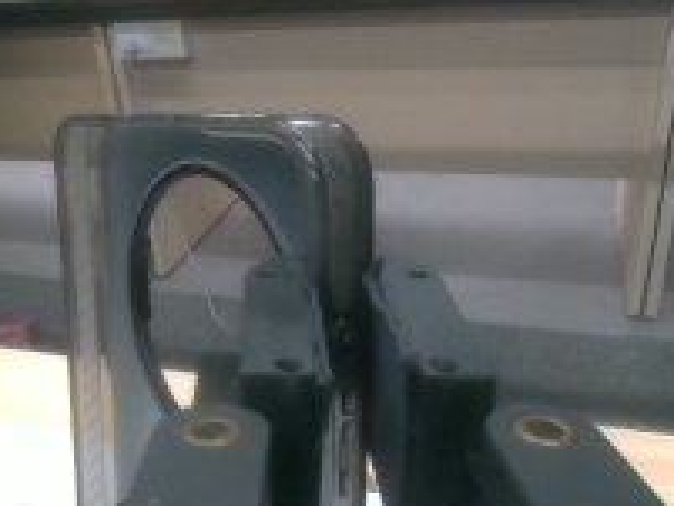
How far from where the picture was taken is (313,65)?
1630 millimetres

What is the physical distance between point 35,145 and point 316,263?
1.955 m

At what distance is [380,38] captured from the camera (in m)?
1.575

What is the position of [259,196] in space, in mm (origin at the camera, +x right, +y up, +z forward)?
(-13, 9, 120)

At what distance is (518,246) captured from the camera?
2090 millimetres

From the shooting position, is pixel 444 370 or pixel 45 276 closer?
pixel 444 370

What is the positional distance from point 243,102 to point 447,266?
2.330 feet

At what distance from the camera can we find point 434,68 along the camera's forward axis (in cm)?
158.0

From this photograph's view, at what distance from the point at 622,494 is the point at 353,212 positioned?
61 mm

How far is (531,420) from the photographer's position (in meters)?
0.074

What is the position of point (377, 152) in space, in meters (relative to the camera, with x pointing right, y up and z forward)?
(0.088, 0.231, 1.702)

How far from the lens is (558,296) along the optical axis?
184.1cm

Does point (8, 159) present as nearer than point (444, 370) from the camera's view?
No

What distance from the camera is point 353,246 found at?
4.49 inches

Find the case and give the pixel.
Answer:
[206, 299]

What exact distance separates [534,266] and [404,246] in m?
0.360

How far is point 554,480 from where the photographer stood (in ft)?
0.213

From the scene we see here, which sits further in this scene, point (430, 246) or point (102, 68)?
point (430, 246)
